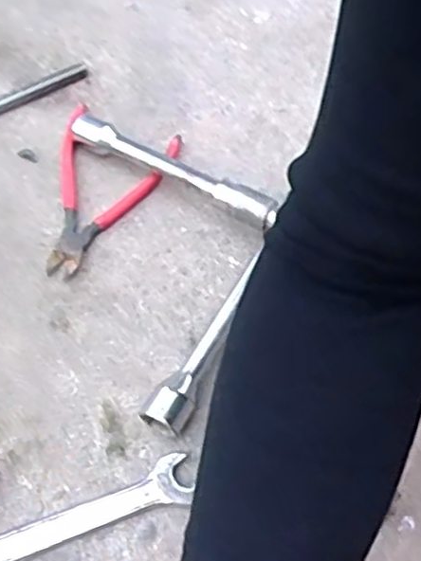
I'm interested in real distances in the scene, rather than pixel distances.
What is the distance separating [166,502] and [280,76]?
361mm

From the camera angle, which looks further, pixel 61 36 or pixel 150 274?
pixel 61 36

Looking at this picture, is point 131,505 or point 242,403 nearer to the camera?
point 242,403

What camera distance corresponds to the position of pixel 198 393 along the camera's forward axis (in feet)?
1.458

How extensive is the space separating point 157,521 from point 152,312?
147 millimetres

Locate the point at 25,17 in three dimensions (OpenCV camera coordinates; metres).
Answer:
(-0.159, -0.223, 0.605)

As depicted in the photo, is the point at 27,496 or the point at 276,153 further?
the point at 276,153

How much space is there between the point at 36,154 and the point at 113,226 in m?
0.089

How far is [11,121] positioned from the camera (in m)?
0.550

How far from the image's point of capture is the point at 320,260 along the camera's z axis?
9.89 inches

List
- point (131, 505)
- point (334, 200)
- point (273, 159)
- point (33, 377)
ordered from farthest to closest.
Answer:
point (273, 159) > point (33, 377) > point (131, 505) > point (334, 200)

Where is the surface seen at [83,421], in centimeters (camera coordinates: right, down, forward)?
(-8.4, 9.4, 44.5)

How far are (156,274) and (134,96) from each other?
15.9 cm

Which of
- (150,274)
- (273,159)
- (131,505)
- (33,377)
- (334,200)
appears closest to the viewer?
(334,200)

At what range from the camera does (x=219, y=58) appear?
59.1 centimetres

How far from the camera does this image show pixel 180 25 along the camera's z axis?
0.611 meters

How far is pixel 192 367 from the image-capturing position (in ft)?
1.464

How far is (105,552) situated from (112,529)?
0.015 meters

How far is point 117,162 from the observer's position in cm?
53.4

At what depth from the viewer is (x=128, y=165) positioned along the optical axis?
53.1cm

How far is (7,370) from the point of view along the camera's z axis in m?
0.456

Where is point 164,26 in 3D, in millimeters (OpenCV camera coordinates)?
(-40, -215, 610)

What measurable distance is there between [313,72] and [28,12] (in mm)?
247
